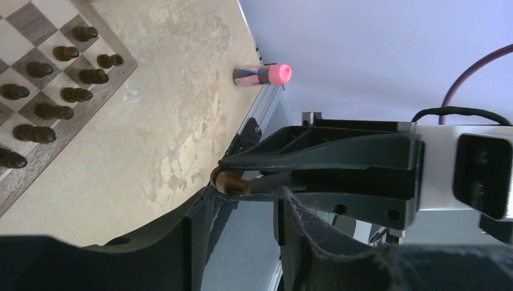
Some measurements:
How far must the end effector move forward until its tips are level with the board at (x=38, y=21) (metres)? Reply in plain English.

Roughly 0.188m ahead of the tips.

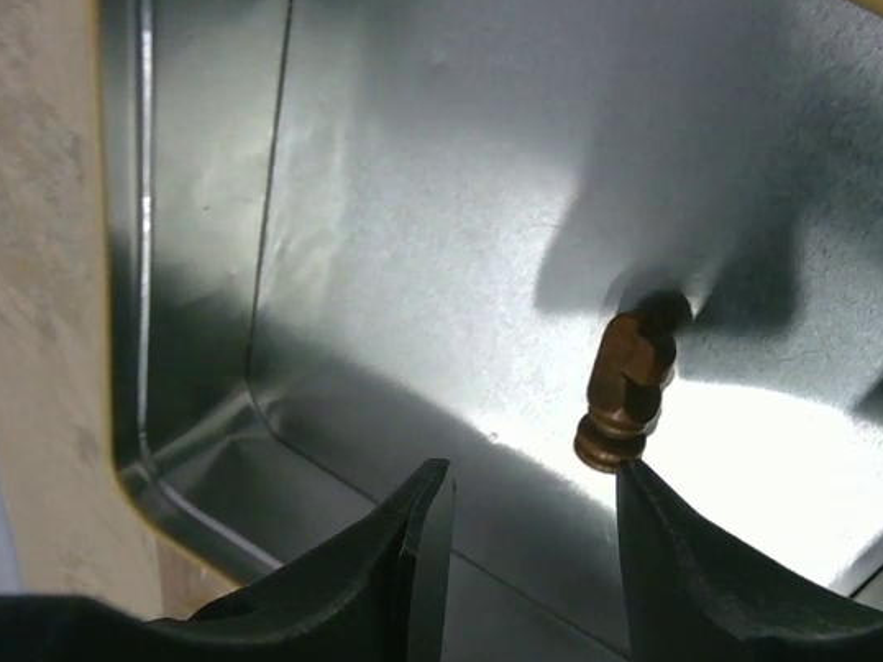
How far must the end effector move forward until its tips are level with the silver metal tray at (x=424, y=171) (metres)? Reply in plain English.

Roughly 0.067m ahead of the tips.

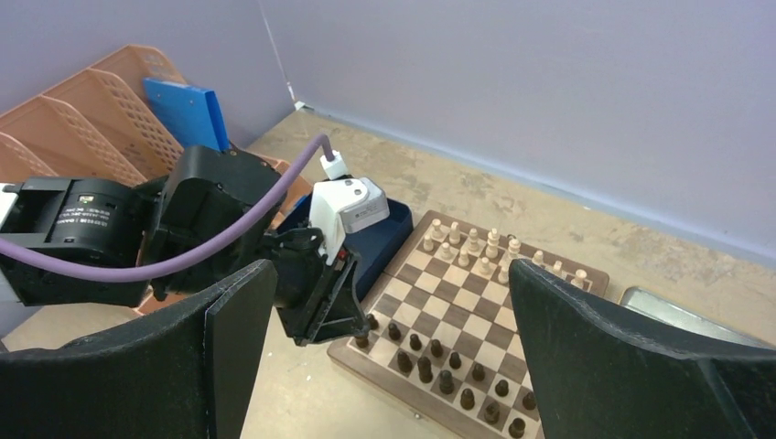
How far must the end effector move forward until its tips are level with the board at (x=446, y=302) (metres)? Reply in plain English.

Roughly 0.181m ahead of the tips.

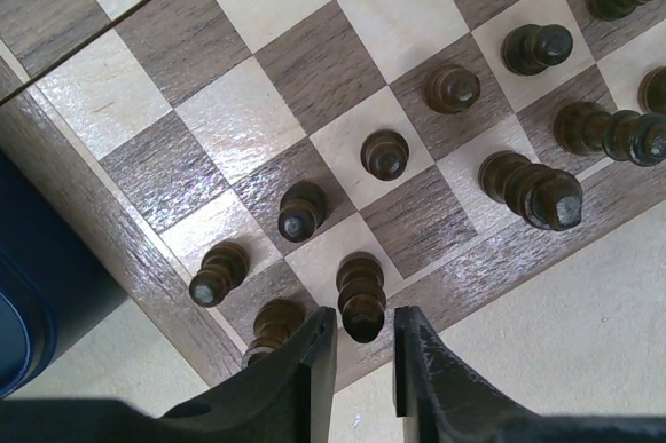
How far must the end effector move forward until its tips are level with the board at (x=220, y=101) (metres)? Reply in plain English.

Roughly 0.054m ahead of the tips.

